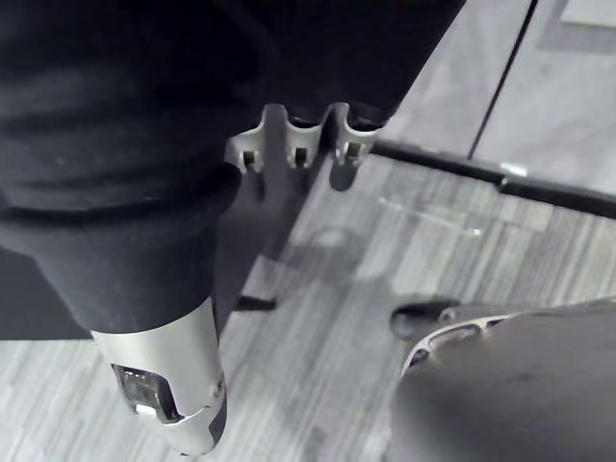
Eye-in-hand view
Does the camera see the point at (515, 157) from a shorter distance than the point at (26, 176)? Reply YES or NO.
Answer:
NO
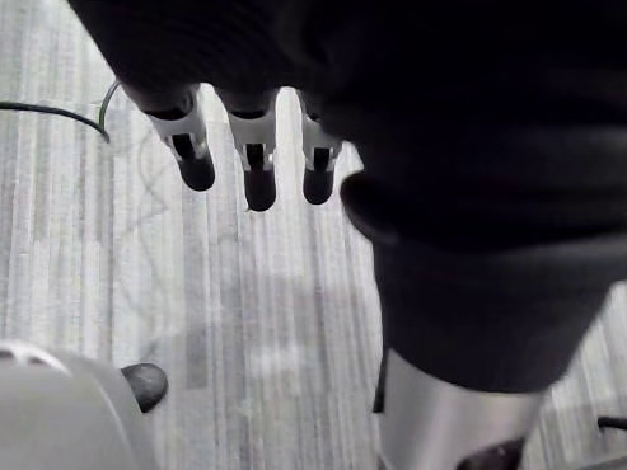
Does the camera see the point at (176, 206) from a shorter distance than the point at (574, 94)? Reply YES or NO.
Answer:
NO
